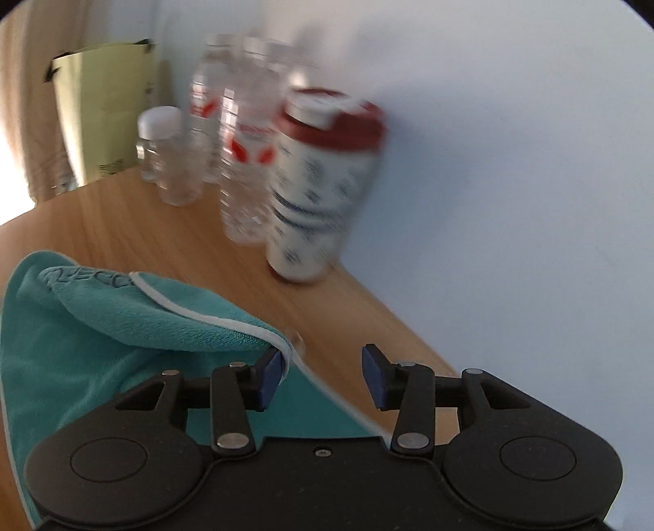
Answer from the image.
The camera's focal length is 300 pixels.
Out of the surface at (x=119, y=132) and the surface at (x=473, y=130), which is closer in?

The surface at (x=473, y=130), by the look of it.

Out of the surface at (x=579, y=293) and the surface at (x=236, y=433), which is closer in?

The surface at (x=236, y=433), by the look of it.

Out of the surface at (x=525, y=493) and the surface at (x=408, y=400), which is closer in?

The surface at (x=525, y=493), by the look of it.

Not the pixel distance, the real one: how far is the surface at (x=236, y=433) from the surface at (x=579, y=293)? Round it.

My estimate is 23 cm.

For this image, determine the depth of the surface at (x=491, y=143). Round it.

18 cm, roughly.

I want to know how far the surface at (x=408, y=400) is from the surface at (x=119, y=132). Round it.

Around 56 cm.

